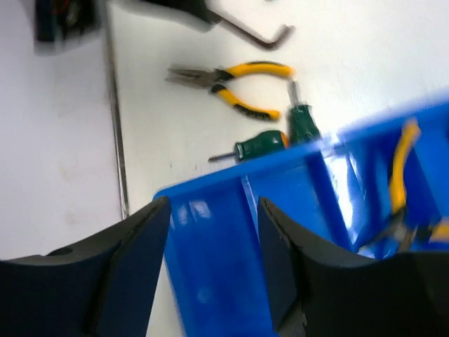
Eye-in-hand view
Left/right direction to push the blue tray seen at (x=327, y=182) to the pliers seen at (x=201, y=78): left.
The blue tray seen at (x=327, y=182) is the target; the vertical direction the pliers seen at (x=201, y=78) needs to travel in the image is down.
